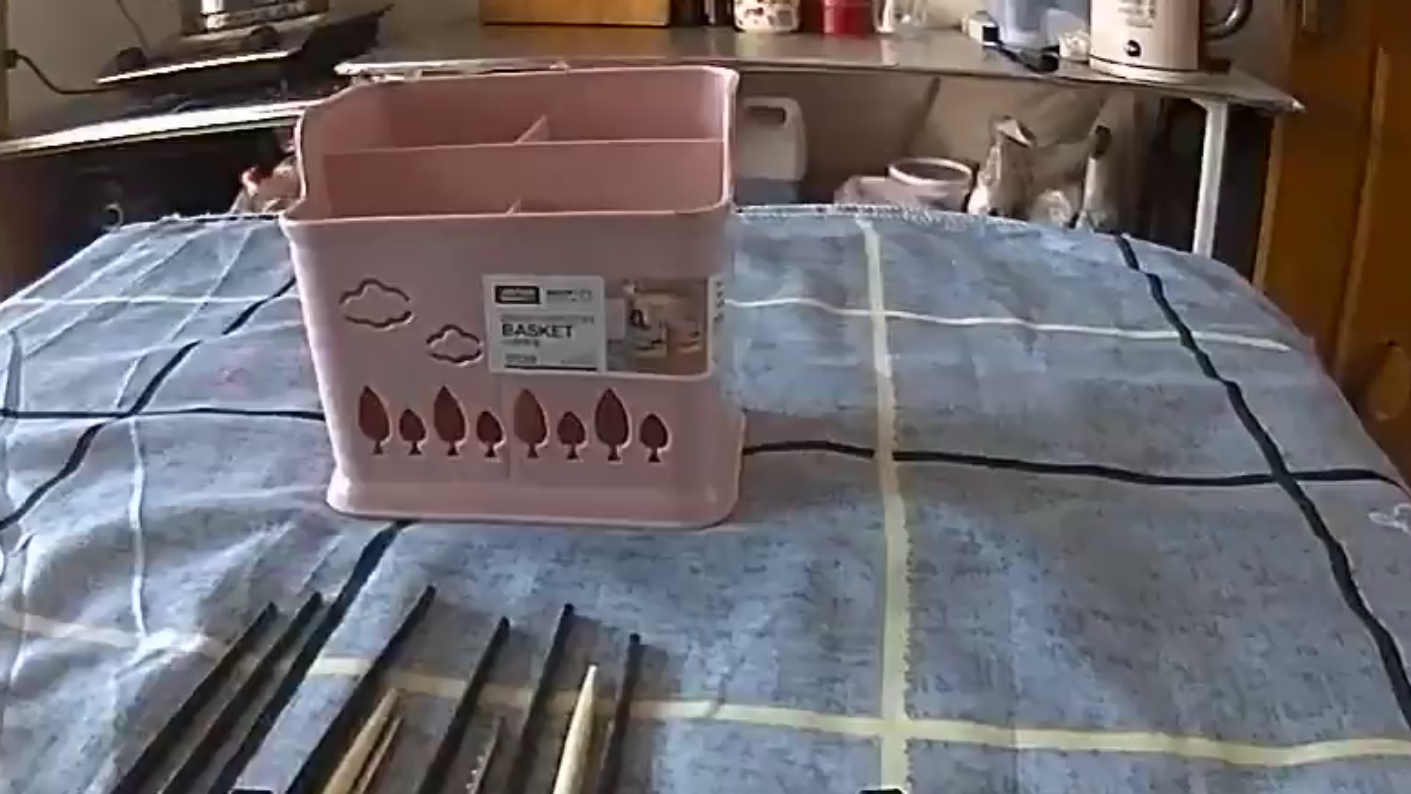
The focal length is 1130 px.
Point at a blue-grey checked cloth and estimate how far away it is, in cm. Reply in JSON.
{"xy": [1065, 556], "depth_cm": 33.2}
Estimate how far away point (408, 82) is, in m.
0.41
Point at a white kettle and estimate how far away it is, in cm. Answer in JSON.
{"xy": [1157, 22], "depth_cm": 106.8}
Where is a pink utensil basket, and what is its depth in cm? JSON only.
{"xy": [508, 252], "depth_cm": 34.1}
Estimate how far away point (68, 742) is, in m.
0.30
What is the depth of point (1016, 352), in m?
0.48
